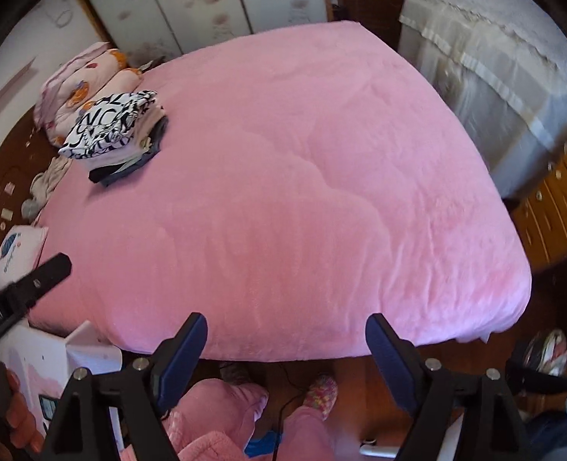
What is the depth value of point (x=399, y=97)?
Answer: Seen from the camera, point (x=399, y=97) lies at a depth of 0.585m.
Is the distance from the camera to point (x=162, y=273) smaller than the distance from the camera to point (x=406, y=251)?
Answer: no
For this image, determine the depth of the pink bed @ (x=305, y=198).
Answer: The photo places the pink bed @ (x=305, y=198) at a depth of 0.461m.
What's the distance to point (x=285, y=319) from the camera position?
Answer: Relative to the camera, point (x=285, y=319) sits at a depth of 0.369m.
